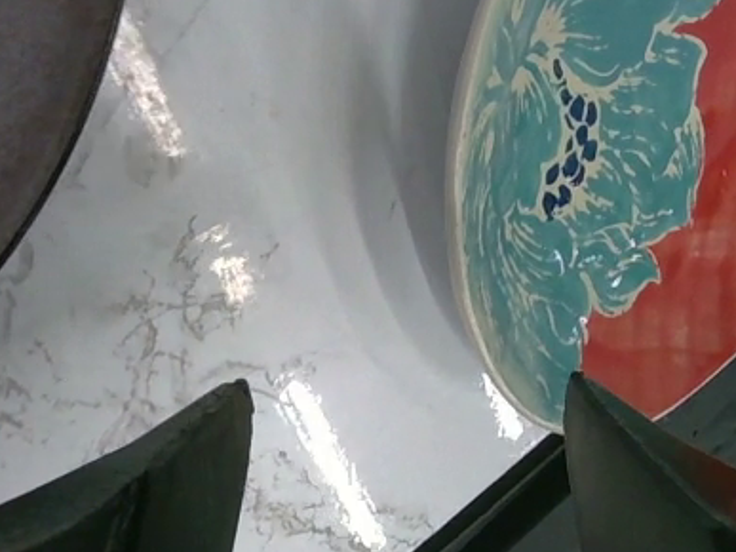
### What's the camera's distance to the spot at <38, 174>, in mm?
About 123 millimeters.

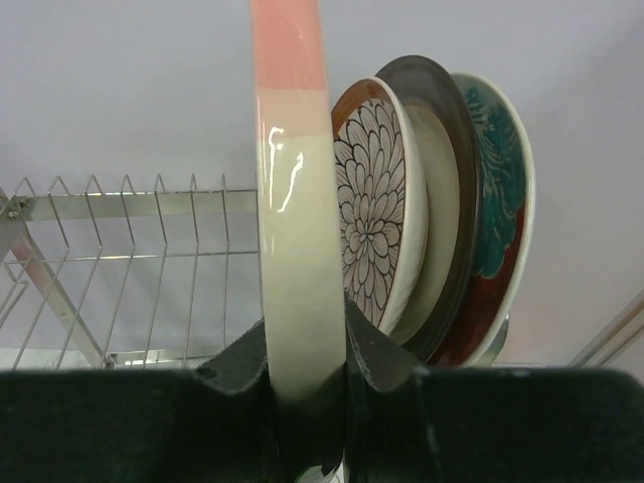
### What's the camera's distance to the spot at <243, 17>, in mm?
About 308 millimeters.

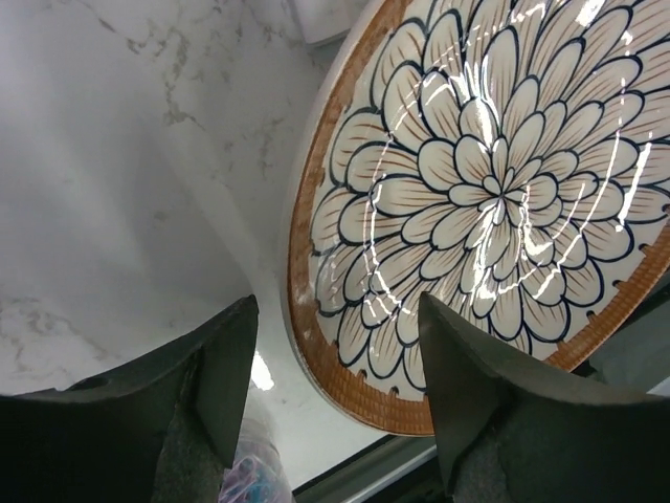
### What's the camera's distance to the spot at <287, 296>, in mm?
About 111 millimeters.

